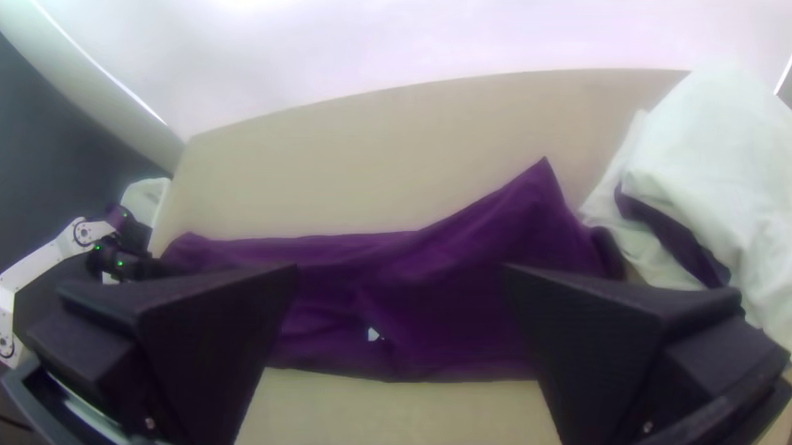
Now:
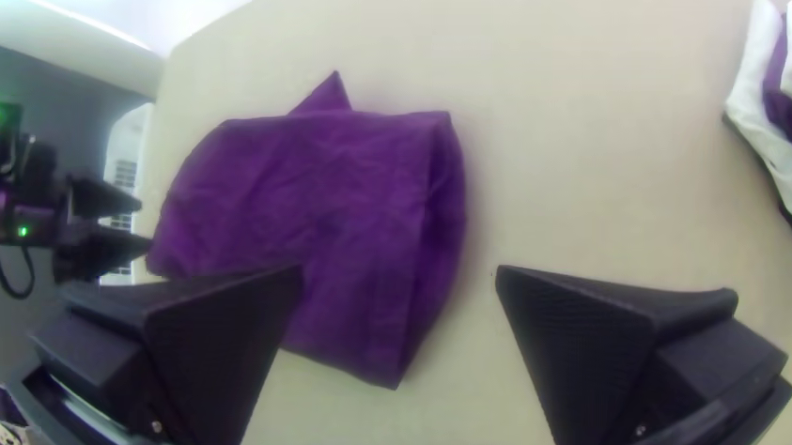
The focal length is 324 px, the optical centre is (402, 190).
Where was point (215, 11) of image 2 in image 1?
[229, 112]
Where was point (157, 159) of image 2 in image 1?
[169, 227]
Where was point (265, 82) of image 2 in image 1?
[264, 188]
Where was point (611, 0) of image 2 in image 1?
[507, 141]
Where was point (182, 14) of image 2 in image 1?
[202, 106]
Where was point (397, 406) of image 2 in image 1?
[329, 427]
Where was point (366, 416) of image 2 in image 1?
[307, 435]
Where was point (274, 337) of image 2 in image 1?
on the gripper
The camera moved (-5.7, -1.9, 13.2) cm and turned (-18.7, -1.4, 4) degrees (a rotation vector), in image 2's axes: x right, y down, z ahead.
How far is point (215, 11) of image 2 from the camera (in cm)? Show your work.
Same point in image 1: (229, 112)
Lens distortion: too large to triangulate
Depth by eye ≈ 57.5 cm
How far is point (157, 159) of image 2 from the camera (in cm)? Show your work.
Same point in image 1: (169, 227)
Lens distortion: too large to triangulate
Depth by eye ≈ 46.9 cm
